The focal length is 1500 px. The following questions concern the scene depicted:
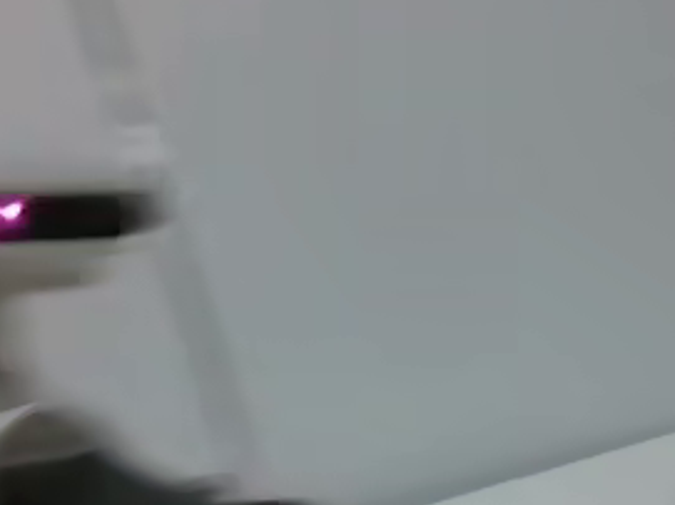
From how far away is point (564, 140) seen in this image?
0.874m

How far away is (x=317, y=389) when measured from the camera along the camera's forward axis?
2.885ft

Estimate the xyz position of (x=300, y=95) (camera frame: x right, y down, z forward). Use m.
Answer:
(-0.020, -0.086, 0.843)

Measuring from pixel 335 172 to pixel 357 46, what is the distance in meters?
0.071

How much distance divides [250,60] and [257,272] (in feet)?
0.384

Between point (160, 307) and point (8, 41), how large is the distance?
0.526 ft

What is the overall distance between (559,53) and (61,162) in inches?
11.10

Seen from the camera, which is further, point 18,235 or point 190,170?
point 190,170

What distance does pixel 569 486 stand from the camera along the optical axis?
0.862 metres

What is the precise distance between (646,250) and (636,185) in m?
0.040

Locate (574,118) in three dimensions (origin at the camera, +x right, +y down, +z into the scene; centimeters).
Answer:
(13.7, -7.9, 87.3)

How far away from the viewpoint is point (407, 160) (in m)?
0.860

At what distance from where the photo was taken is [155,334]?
2.815 ft

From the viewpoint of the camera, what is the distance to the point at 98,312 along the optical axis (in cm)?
85.1

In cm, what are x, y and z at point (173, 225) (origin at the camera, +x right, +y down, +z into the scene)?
(-8.9, -1.5, 84.7)

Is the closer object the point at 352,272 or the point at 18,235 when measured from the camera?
the point at 18,235

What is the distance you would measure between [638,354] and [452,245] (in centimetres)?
13.8

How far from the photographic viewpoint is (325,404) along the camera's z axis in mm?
881

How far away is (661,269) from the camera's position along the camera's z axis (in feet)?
2.944

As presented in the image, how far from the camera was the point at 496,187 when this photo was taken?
0.872 m
